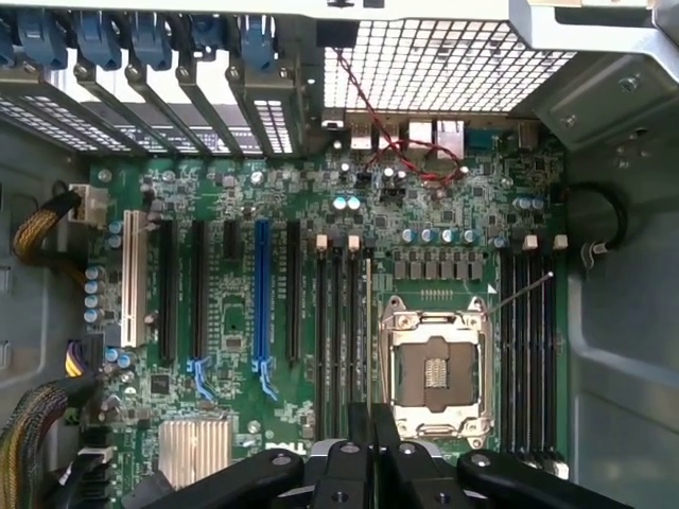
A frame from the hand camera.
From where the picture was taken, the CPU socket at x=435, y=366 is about 27.9 centimeters away.
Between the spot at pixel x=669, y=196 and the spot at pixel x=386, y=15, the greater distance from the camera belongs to the spot at pixel x=669, y=196.
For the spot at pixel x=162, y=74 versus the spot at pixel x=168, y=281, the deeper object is the spot at pixel x=168, y=281.
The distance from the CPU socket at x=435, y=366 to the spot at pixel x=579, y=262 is 11.9 centimeters.
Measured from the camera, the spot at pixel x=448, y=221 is 28.5 centimeters away.
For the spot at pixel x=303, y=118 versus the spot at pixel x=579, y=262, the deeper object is the spot at pixel x=579, y=262.
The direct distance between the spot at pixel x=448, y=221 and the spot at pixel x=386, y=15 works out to 17.1 centimeters.
